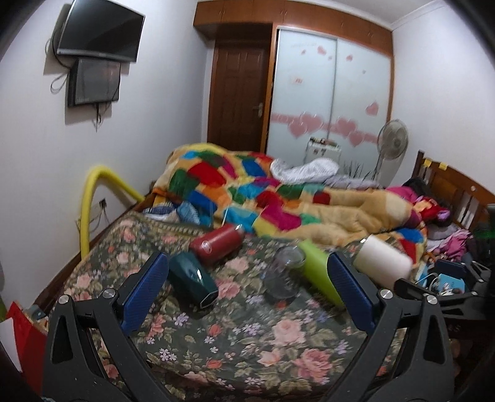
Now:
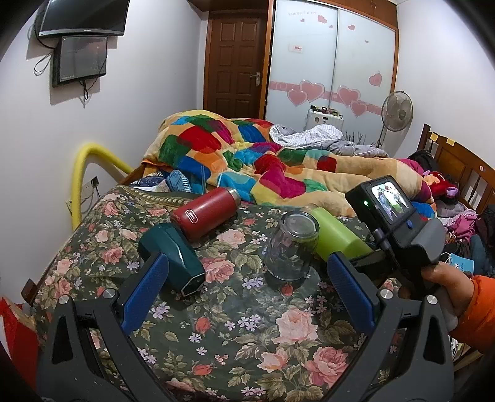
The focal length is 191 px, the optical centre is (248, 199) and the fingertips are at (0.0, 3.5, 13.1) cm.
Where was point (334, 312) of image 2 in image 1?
[318, 323]
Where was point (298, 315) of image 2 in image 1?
[290, 324]
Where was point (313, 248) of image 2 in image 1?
[301, 272]
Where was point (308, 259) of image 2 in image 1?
[297, 281]
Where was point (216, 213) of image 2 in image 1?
[225, 244]
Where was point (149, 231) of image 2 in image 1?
[173, 258]
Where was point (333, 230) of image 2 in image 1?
[318, 259]
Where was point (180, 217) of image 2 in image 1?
[197, 248]
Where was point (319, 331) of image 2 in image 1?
[306, 336]
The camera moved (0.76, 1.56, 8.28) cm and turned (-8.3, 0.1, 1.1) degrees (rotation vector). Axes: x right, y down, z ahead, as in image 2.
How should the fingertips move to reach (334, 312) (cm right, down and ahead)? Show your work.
Same point in image 1: (318, 323)
Lens distortion: too large to triangulate
Depth ~ 21.1 cm
Right of the camera ~ 12.0 cm
Down from the camera ~ 15.9 cm
From the fingertips = (right, down, depth) - fingertips = (12.0, 15.9, 21.1) - (0.0, 3.5, 13.1) = (12.0, 12.4, 8.0) cm
Is that point where the fingertips would close? no
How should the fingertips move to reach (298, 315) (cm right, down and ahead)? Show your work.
Same point in image 1: (290, 324)
Lens distortion: too large to triangulate
Depth ~ 21.2 cm
Right of the camera ~ 6.7 cm
Down from the camera ~ 15.4 cm
From the fingertips = (right, down, depth) - fingertips = (6.7, 15.4, 21.2) - (0.0, 3.5, 13.1) = (6.7, 11.9, 8.1) cm
Is that point where the fingertips would close? no
